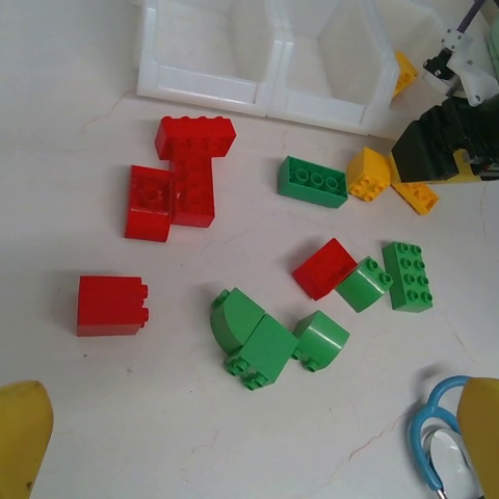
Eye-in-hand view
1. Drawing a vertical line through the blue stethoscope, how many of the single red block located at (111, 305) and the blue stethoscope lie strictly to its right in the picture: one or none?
none
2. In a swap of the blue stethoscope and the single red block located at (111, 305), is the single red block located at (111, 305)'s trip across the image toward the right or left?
right
